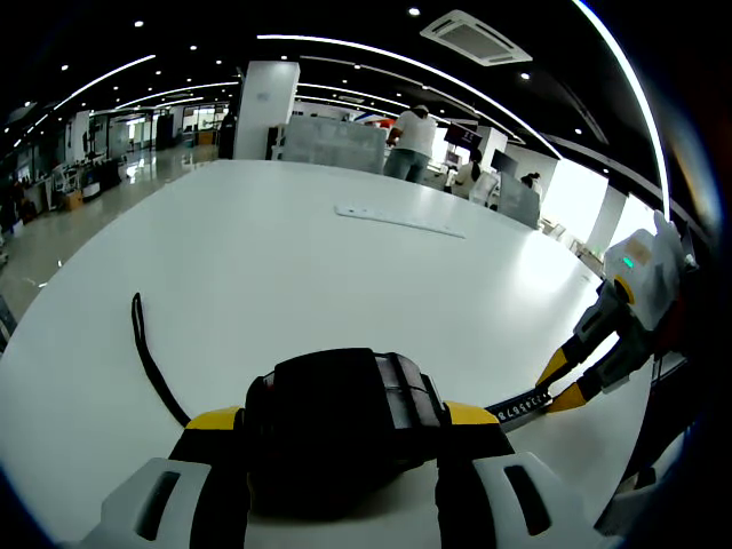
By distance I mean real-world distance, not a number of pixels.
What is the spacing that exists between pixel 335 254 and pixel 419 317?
130 millimetres

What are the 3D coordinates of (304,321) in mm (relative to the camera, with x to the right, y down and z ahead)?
(-41, 27, 202)

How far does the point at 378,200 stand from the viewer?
542 mm

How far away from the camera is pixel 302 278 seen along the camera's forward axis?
248 mm

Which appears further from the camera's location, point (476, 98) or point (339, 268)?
point (476, 98)

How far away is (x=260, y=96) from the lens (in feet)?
10.598

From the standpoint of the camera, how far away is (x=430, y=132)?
80.16 inches

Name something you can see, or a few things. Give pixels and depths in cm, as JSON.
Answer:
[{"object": "black tape measure case", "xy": [343, 412], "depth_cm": 7.2}]

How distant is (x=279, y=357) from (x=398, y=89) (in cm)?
662.6

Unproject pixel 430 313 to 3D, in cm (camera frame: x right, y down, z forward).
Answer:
(8.2, 2.5, 24.5)

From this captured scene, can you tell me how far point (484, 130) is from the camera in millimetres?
4689

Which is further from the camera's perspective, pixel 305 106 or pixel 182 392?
pixel 305 106

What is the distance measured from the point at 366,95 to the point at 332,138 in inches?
232.65

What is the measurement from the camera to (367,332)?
20.8 cm

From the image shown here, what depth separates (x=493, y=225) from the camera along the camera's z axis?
2.208 feet

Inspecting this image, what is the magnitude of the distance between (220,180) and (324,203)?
0.301 meters

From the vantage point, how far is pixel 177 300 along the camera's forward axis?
18.4 centimetres

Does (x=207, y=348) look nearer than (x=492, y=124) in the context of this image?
Yes
